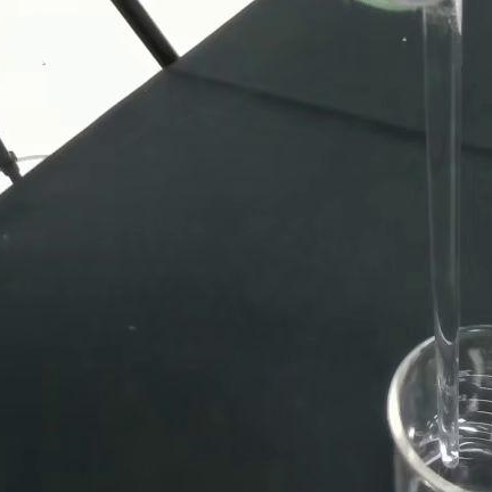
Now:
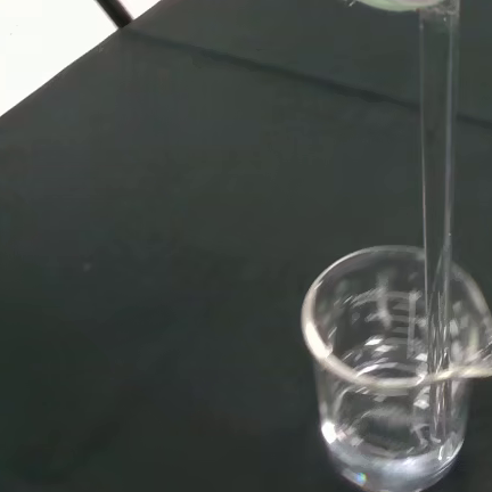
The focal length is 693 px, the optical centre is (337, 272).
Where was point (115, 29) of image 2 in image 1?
[160, 67]
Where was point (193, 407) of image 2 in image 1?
[247, 490]
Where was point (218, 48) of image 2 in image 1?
[265, 87]
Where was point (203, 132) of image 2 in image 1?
[252, 177]
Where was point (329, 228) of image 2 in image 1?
[390, 283]
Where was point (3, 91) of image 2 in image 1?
[41, 122]
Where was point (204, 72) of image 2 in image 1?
[252, 113]
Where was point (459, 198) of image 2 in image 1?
out of view
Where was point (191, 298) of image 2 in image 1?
[243, 362]
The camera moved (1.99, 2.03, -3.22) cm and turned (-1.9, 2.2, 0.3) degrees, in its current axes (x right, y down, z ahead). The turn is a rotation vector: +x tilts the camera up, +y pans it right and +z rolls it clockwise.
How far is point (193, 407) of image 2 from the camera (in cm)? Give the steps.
Match in image 1: (247, 490)
Lens distortion: small
Without the rotation = (247, 490) rotated by (1.9, -2.2, -0.3) degrees = (222, 467)
Disparity in y = 467 - 407 = 60 px
Pixels from centre = 467 - 272 = 195 px
Depth = (focal length * move down - pixels from centre * move ahead) / disparity = (693 * 2.03 - 195 * (-3.22)) / 60 = (1406.79 - (-627.9)) / 60 = 2034.69 / 60 = 33.9 cm
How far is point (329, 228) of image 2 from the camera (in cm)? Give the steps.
Match in image 1: (390, 283)
Lens distortion: small
Without the rotation = (390, 283) rotated by (1.9, -2.2, -0.3) degrees = (363, 260)
Disparity in x = 363 - 329 = 34 px
Pixels from centre = 363 - 337 = 26 px
Depth = (focal length * move right - pixels from centre * move ahead) / disparity = (693 * 1.99 - 26 * (-3.22)) / 34 = (1379.07 - (-83.72)) / 34 = 1462.79 / 34 = 43.0 cm
